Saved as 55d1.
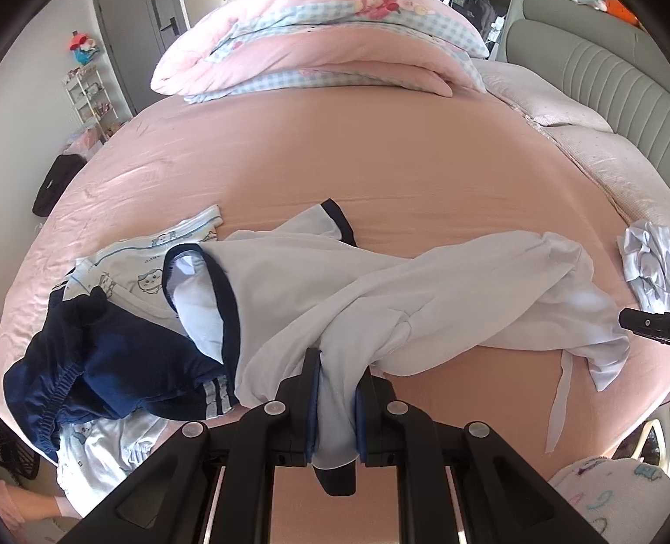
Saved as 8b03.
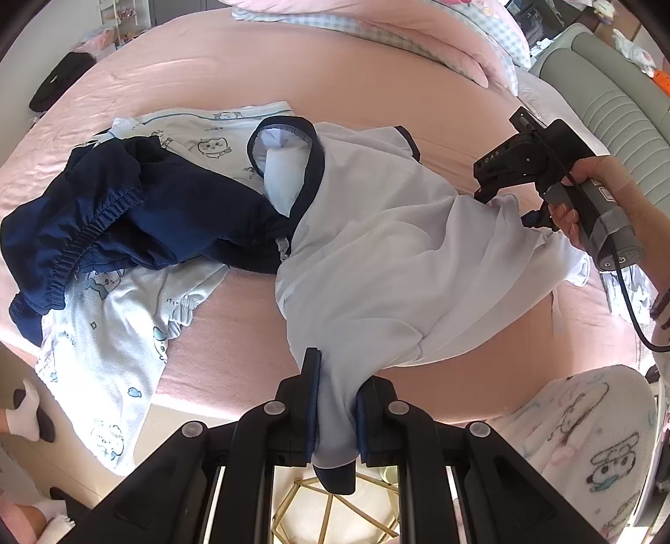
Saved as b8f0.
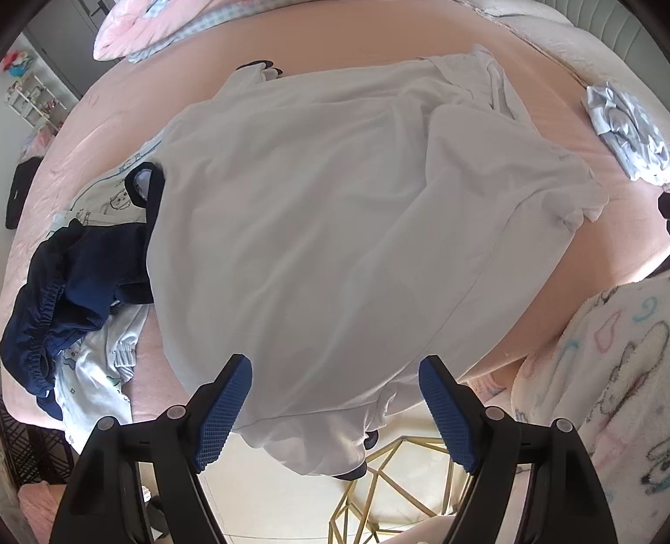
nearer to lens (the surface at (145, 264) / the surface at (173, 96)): surface at (145, 264)
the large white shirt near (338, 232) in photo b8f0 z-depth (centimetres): 19.5
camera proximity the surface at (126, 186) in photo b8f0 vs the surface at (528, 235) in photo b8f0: surface at (528, 235) in photo b8f0
